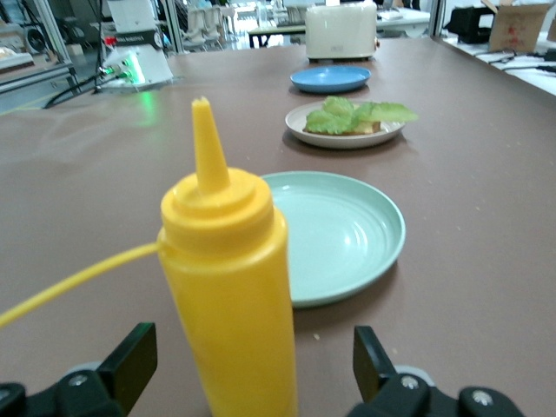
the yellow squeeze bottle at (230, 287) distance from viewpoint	10.6 centimetres
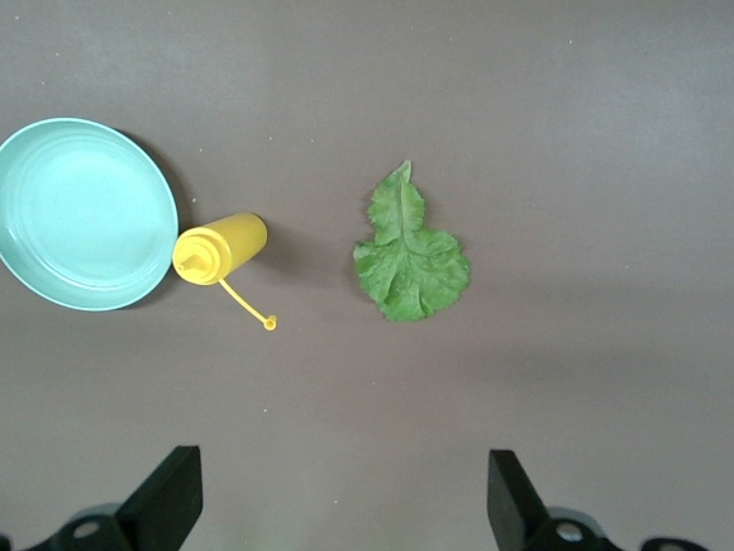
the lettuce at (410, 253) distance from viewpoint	52.7 centimetres
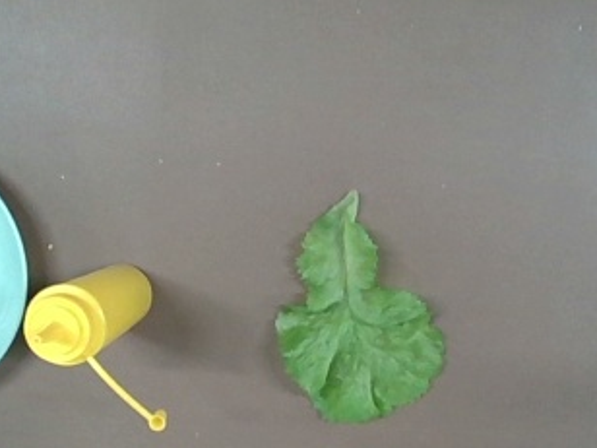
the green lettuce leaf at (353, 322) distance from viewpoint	55.3 centimetres
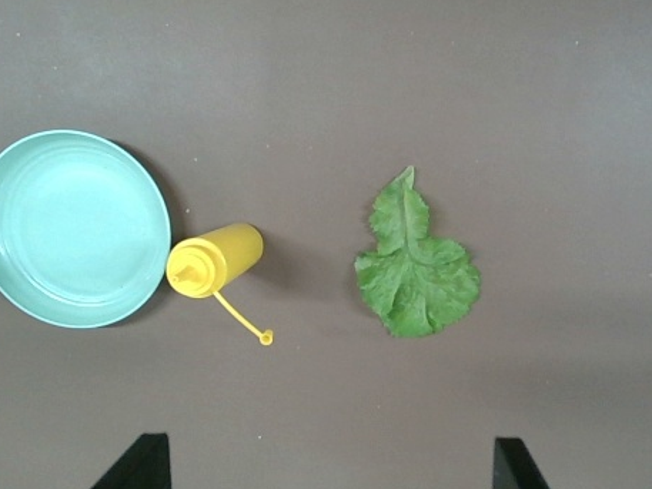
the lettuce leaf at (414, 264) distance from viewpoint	55.1 centimetres
